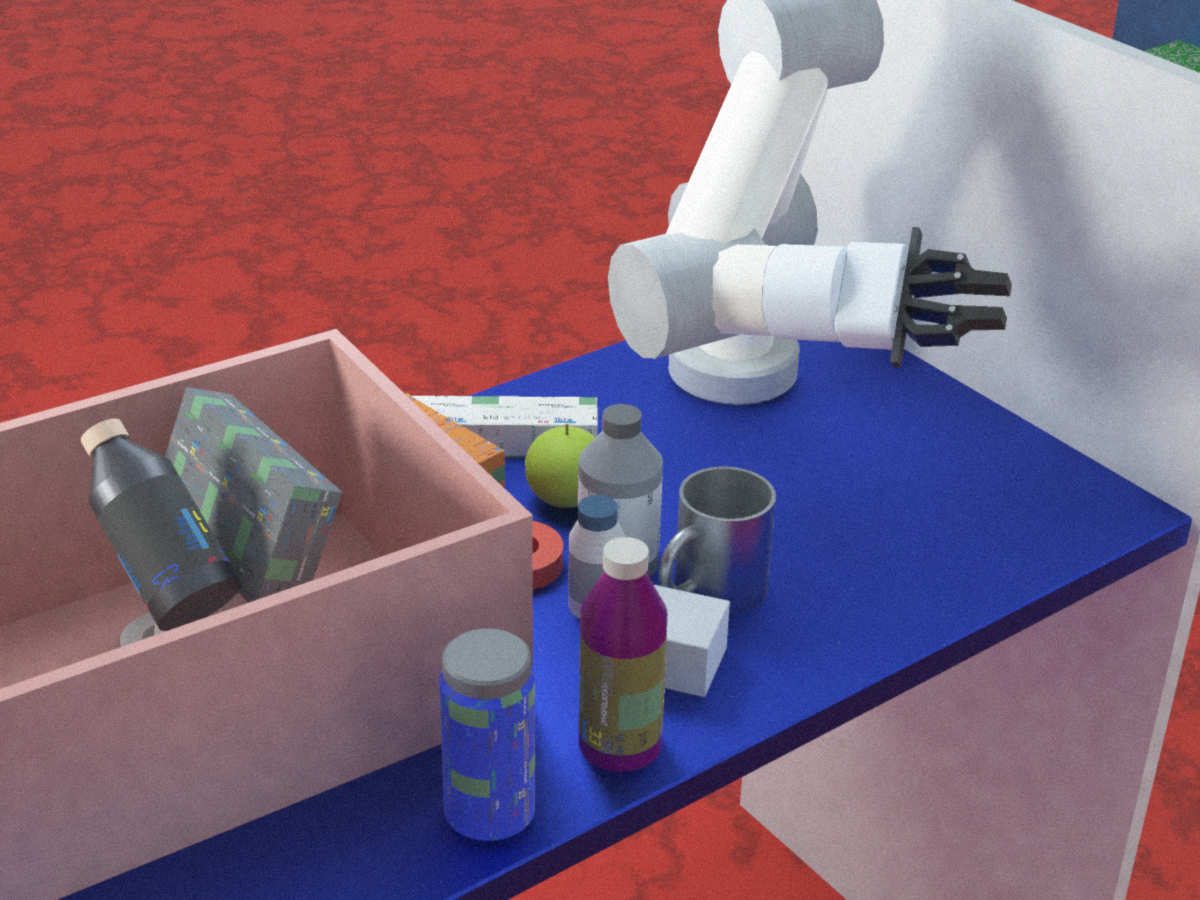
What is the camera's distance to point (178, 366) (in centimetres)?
320.4

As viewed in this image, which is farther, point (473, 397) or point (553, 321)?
point (553, 321)

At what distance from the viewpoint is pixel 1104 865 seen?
181.1 cm

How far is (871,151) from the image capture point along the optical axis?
1.76 meters

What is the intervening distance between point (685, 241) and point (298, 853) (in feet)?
1.79

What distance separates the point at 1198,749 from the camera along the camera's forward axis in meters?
2.43

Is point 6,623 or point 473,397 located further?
point 473,397

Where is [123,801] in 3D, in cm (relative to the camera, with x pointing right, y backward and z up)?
(-30.3, -119.0, -22.3)

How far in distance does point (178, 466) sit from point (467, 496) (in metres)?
0.22

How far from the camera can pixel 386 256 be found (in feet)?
11.68

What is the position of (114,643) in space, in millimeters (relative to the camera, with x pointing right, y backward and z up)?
(-366, -1410, -146)

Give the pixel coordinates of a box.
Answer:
[252, 492]

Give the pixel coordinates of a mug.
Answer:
[721, 543]

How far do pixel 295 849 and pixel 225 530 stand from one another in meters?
0.23

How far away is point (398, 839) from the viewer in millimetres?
1248

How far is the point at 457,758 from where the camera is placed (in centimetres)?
120.8

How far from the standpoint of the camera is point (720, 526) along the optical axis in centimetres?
141.1

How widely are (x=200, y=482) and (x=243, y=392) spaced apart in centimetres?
12.1

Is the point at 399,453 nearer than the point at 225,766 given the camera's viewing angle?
No
